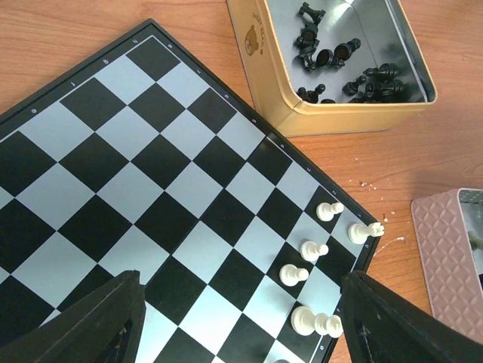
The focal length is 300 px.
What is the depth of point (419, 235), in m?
0.305
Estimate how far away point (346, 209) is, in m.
0.265
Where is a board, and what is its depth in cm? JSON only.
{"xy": [138, 165], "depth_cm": 20.9}
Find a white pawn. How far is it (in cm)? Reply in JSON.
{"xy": [292, 275], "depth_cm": 21.5}
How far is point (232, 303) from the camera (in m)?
0.204
